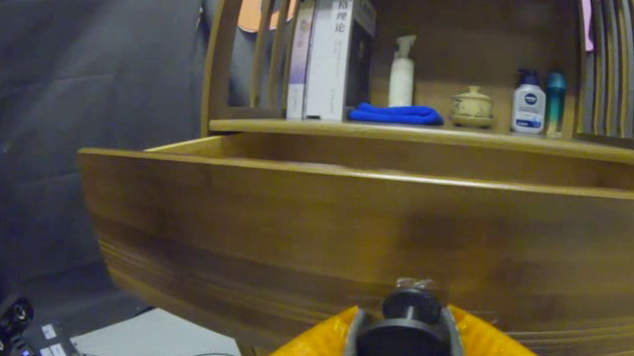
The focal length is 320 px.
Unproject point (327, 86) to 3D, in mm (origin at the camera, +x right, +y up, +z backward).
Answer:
(10, 168, -504)

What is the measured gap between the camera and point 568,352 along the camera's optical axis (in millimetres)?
111

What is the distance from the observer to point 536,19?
0.46 metres

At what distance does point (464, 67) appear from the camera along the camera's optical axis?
55.3 cm

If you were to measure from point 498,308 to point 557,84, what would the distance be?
56.1cm

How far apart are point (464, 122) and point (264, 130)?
1.159 feet

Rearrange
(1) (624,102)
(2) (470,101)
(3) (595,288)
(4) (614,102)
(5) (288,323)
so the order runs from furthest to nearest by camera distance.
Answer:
(2) (470,101), (4) (614,102), (1) (624,102), (5) (288,323), (3) (595,288)

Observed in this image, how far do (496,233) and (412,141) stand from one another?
7.28 inches

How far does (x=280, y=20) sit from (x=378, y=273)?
49.1 cm

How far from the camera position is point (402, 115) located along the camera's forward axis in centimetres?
48.1

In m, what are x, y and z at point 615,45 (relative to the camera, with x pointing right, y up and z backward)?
(0.447, 0.259, -0.300)

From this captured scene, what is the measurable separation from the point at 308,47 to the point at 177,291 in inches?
18.14

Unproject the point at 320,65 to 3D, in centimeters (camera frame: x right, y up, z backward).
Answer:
(-0.4, 21.0, -50.2)

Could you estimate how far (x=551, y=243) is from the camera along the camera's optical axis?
10.8 cm

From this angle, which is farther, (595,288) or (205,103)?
(205,103)

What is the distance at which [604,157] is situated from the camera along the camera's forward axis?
0.685ft

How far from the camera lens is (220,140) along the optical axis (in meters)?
0.36

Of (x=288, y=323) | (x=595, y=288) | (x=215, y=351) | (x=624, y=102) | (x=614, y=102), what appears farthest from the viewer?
(x=215, y=351)

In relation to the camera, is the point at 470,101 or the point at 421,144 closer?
the point at 421,144

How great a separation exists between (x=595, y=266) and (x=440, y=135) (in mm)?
197

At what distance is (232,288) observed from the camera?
0.585ft

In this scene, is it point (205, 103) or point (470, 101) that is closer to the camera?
point (205, 103)

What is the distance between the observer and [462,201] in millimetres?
121
